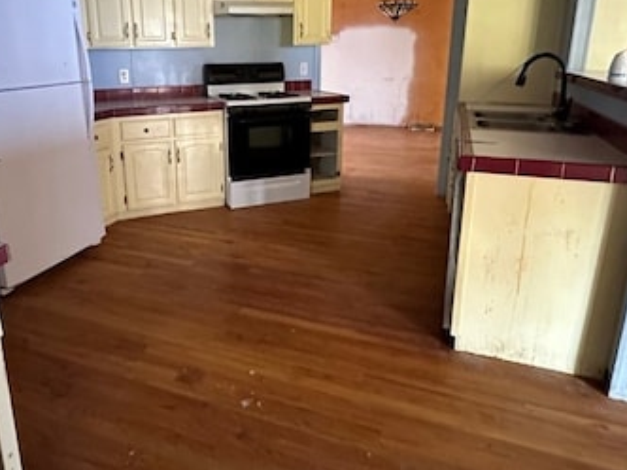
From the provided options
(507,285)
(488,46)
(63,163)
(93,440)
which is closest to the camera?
(93,440)

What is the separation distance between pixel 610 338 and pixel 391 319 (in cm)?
90

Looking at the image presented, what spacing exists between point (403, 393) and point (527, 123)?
1.91 m

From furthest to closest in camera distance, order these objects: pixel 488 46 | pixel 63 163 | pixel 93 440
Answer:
1. pixel 488 46
2. pixel 63 163
3. pixel 93 440

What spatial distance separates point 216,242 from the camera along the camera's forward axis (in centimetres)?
339

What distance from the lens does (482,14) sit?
3.66 metres

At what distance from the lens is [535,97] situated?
3.82 meters

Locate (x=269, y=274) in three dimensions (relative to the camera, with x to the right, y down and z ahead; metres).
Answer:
(-0.29, 0.22, 3.00)

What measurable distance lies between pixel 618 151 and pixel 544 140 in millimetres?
291

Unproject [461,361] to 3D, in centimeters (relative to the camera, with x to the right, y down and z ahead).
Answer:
(63, 53, 235)

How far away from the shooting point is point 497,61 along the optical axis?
3.79m

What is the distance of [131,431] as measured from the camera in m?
1.81

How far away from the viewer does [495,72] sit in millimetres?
3827

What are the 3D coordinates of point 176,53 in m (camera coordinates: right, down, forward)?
(-1.20, -1.58, 3.88)

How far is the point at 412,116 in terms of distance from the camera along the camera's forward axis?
316 inches

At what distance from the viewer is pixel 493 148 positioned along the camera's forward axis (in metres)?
2.21

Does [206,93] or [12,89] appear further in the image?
[206,93]

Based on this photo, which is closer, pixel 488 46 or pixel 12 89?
pixel 12 89

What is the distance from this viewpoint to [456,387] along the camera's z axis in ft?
7.17

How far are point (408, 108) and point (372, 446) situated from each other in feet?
22.5

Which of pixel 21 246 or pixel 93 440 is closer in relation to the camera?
pixel 93 440

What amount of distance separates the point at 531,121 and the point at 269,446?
2.50 meters

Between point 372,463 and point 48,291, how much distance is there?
1.98 m
